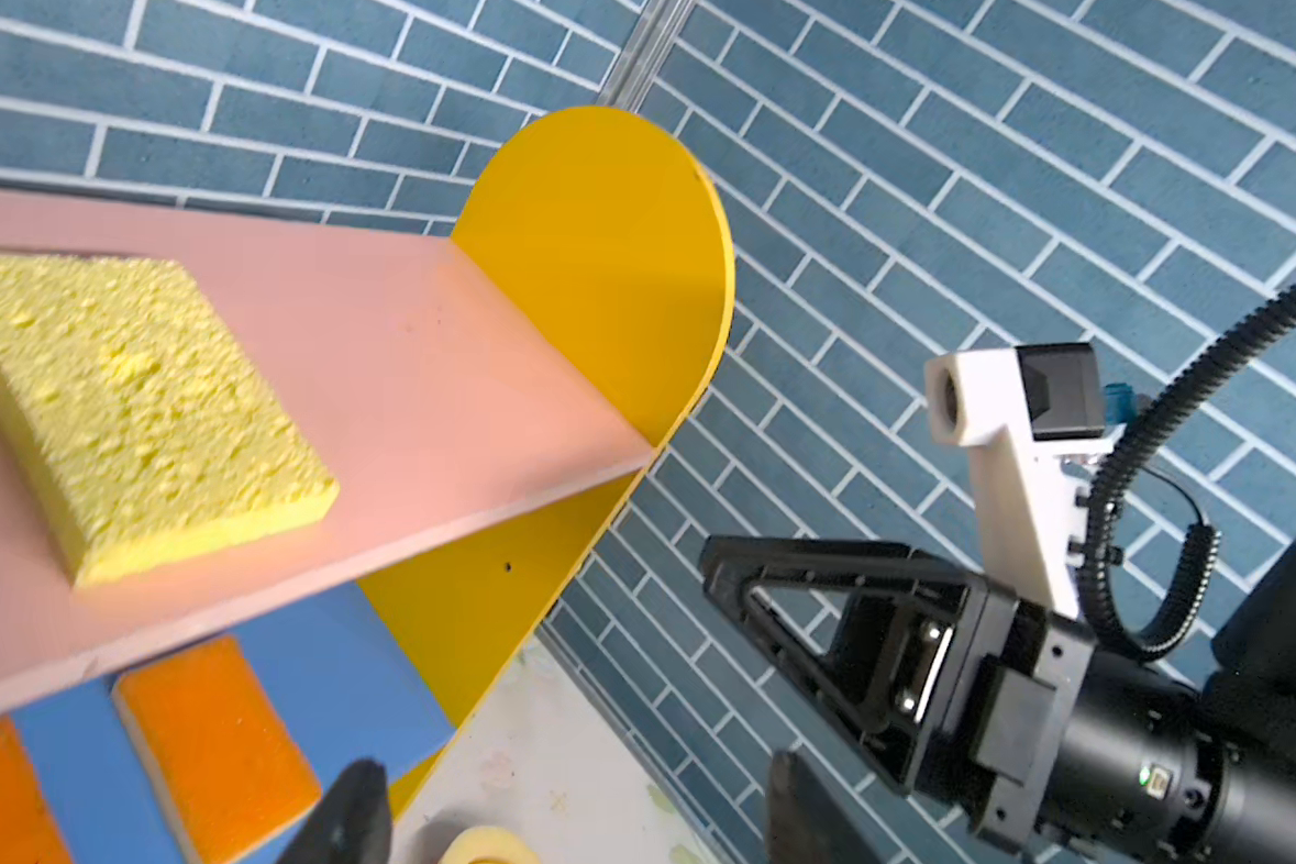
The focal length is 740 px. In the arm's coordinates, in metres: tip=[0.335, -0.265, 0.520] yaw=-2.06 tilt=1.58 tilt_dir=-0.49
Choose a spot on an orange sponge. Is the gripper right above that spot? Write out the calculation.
Orange sponge: pixel (233, 776)
Going straight down, the gripper lands: below the picture
Error right in the picture ≈ -0.013 m
Error up in the picture ≈ 0.218 m
Picture right, in the arm's axes = (cos(yaw), sin(yaw)) = (cos(-2.06), sin(-2.06)) = (-0.470, -0.883)
Picture up, in the arm's axes = (-sin(yaw), cos(yaw)) = (0.883, -0.470)
Move = error right × picture right + error up × picture up = -0.013 × (-0.470, -0.883) + 0.218 × (0.883, -0.470) = (0.199, -0.091) m
Target = tip + move = (0.335, -0.265) + (0.199, -0.091) = (0.534, -0.356) m
Distance to move = √(0.199² + (-0.091)²) = 0.219 m
Lined up (within 0.02 m)? 0.219 ≥ 0.02, so no
